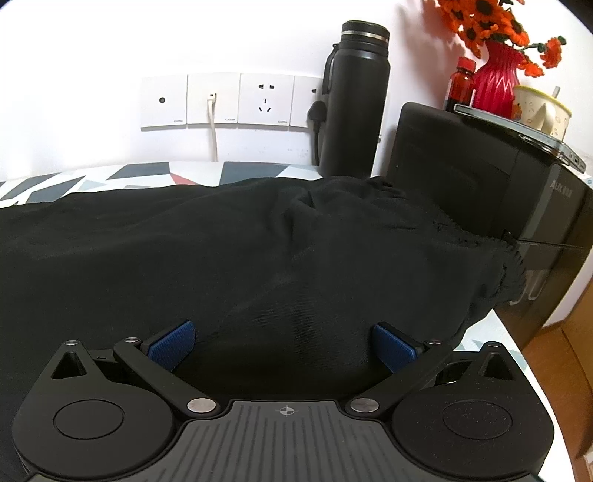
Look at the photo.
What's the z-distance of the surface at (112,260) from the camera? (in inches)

6.3 inches

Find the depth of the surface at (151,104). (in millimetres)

375 millimetres

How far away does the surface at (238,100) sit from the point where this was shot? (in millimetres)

393 millimetres

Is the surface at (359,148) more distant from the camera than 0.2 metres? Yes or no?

Yes

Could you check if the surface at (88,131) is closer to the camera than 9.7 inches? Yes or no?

No

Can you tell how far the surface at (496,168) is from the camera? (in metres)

0.216 metres

